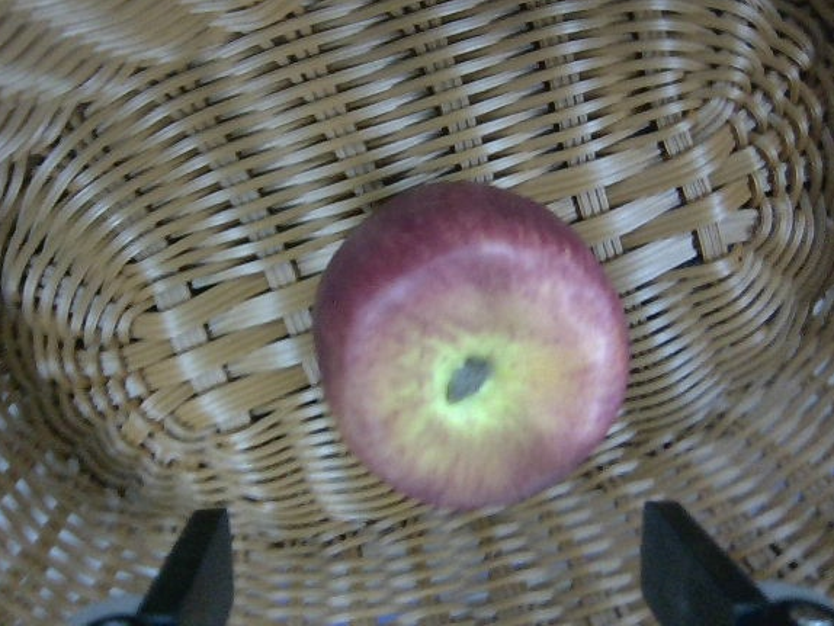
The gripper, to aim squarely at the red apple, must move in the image up.
